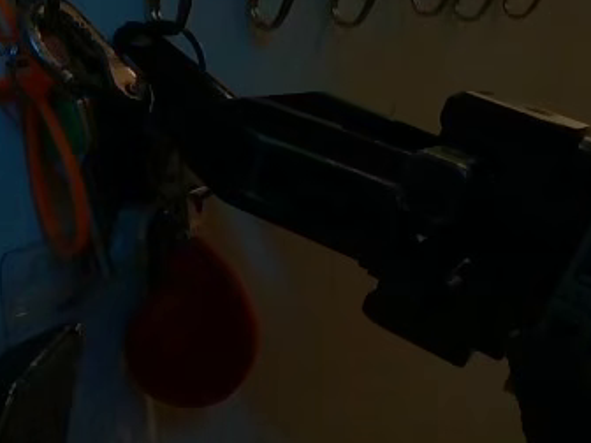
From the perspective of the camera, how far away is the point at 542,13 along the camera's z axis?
32.1 centimetres

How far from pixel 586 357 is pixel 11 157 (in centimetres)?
12.4

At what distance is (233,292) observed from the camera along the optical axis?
191mm

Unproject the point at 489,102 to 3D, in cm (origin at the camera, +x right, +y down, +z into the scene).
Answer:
(3.7, -2.2, 14.0)

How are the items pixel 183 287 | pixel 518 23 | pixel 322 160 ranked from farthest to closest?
1. pixel 518 23
2. pixel 183 287
3. pixel 322 160

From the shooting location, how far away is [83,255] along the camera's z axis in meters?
0.172

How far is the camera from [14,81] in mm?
155

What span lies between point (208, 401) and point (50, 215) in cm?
6.8

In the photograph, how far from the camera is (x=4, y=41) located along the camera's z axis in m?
0.153

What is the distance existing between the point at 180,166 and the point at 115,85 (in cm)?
2.5

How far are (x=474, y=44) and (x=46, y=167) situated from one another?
0.612ft

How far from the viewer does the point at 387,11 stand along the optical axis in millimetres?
248

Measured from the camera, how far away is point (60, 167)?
0.164 meters

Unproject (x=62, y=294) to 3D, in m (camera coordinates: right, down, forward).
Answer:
(-0.057, 0.018, 0.170)

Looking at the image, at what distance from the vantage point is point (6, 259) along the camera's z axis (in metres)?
0.159

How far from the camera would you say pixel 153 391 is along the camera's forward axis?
7.39 inches

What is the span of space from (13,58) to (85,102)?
18 millimetres

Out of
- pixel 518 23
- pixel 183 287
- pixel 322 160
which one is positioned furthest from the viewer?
pixel 518 23

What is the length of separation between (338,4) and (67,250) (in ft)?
0.388

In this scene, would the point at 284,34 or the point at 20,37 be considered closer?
the point at 20,37

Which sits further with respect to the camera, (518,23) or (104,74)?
(518,23)

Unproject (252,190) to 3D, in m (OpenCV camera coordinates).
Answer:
(-0.009, -0.006, 0.154)
